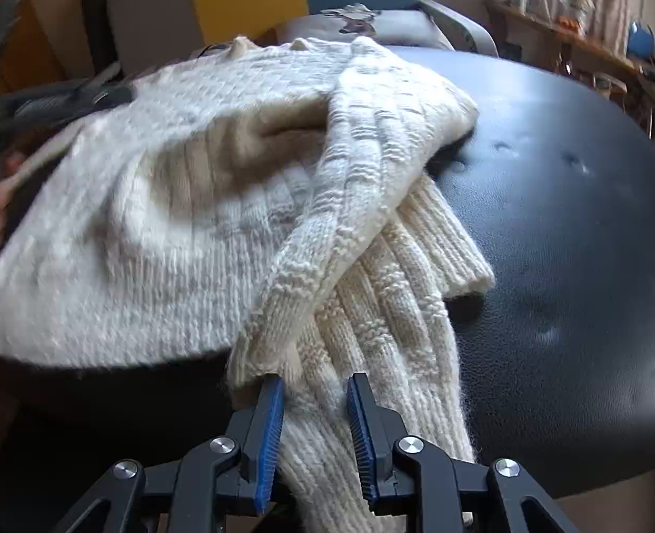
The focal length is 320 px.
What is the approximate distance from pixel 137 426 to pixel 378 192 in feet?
0.524

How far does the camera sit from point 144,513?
53mm

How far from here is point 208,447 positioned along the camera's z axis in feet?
0.232

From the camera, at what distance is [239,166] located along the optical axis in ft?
0.674

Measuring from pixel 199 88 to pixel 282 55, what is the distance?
0.122 m

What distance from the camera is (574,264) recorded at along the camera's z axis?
0.500ft

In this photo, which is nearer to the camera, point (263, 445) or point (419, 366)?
point (263, 445)

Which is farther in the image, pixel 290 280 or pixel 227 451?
pixel 290 280

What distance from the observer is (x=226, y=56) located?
404 mm

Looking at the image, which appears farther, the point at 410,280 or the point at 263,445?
the point at 410,280

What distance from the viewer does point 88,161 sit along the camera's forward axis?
0.891ft

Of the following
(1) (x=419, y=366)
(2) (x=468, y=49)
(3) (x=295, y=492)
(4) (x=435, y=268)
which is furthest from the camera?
(2) (x=468, y=49)

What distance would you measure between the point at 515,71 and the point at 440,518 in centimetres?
53.6

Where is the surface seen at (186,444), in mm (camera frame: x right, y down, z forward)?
(-62, 78, 119)

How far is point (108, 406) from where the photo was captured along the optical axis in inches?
5.12

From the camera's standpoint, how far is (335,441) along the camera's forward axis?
10.9 centimetres

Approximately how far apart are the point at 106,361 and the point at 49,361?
0.051m

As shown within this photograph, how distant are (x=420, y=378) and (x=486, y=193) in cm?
13.3

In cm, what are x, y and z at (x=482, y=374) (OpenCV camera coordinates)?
(6.9, 4.5, 12.6)

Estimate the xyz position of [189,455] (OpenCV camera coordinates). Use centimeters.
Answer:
(-3.5, 4.7, 6.6)

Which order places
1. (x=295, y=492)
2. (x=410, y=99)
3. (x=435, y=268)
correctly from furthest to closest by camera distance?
1. (x=410, y=99)
2. (x=435, y=268)
3. (x=295, y=492)

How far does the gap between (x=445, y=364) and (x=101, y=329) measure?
18.0 centimetres

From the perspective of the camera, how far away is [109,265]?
172 millimetres
